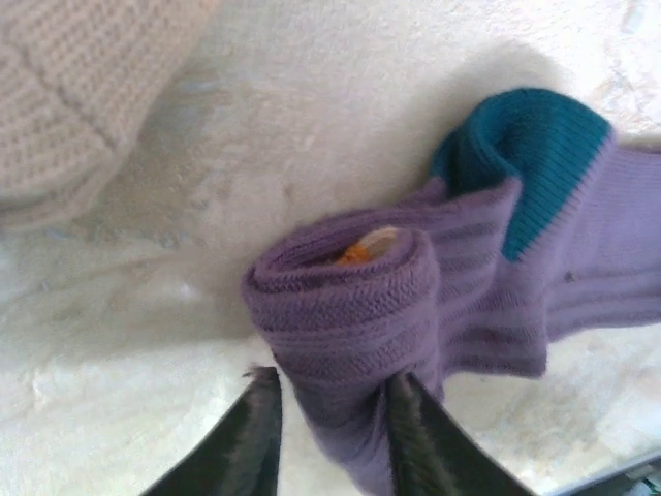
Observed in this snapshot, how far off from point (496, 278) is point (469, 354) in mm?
33

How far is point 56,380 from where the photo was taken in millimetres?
91

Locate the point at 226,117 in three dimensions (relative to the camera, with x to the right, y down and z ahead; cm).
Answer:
(-2.0, -2.6, 8.2)

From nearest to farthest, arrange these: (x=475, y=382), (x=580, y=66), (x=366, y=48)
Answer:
(x=366, y=48)
(x=580, y=66)
(x=475, y=382)

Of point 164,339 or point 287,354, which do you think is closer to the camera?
point 287,354

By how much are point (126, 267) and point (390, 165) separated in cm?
6.8

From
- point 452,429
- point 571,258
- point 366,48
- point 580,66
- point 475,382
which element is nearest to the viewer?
point 452,429

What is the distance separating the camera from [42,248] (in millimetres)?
78

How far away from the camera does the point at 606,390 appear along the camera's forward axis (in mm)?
247

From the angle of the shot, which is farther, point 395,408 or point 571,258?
point 571,258

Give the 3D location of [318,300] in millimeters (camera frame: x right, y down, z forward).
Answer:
(-1, 10, 75)

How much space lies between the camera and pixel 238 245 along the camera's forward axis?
0.096 m

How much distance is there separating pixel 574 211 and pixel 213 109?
95 millimetres

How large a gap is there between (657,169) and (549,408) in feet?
0.469

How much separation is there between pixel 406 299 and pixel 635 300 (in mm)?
140

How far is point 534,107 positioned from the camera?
0.100 metres

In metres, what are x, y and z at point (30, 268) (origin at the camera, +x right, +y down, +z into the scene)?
(-0.059, 0.004, 0.079)

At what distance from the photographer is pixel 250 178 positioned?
0.296 ft

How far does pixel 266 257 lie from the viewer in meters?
0.096

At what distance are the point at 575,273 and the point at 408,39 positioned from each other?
0.350ft

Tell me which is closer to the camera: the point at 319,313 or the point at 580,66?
the point at 319,313

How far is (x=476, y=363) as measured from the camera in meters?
0.137

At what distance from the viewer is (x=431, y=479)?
0.175 ft
